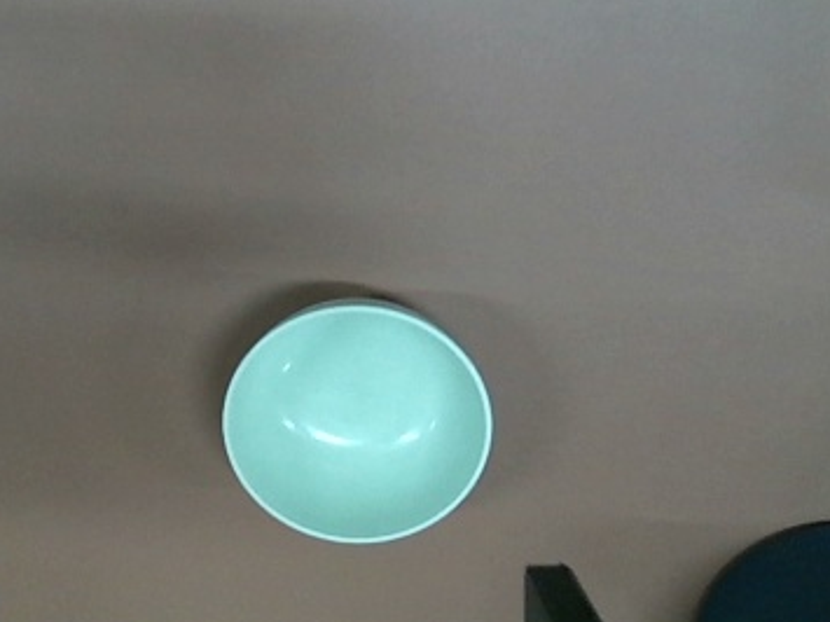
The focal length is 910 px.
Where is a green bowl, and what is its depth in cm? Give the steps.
Location: (354, 415)
Opposite edges: (268, 335), (447, 514)
Size in the image = √((447 - 268)² + (514 - 335)²) = 253 px
True size ≈ 13.4 cm
Depth = focal length · true size / size in the image = 910 · 13.4 / 253 = 48.2 cm
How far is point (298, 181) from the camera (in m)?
0.468
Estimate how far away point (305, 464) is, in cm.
49.9
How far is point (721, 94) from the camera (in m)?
0.441
